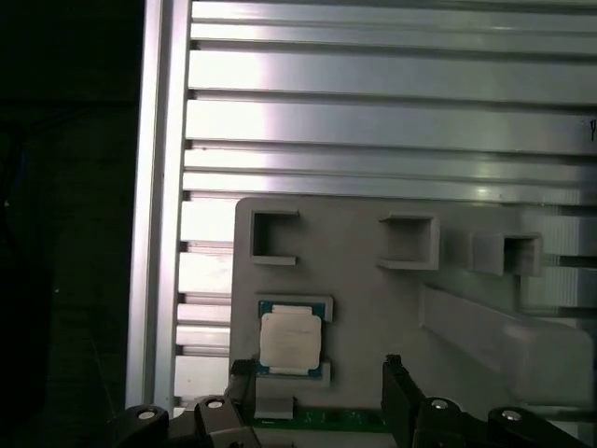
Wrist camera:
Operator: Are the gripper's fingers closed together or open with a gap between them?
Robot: They are open, with a gap between them.
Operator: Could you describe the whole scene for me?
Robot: A grey plate with raised holders sits on a silver, grooved metal surface, and a processor chip rests in one of the holders. Black gripper fingers reach in from the bottom edge, with a narrow green strip like a circuit board visible between them. The area to the left of the metal surface is very dark.
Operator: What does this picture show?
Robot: It shows a robot gripper over a grey fixture plate that holds a computer processor on a grooved metal work surface.
Operator: Say the depth of the spot at x=350, y=111. [mm] Format: JSON
Robot: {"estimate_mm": 288}
Operator: What distance separates the spot at x=513, y=259 from the camera? [mm] Format: JSON
Robot: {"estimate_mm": 261}
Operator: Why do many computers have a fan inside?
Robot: The fan moves air to carry away heat so the parts don't overheat.
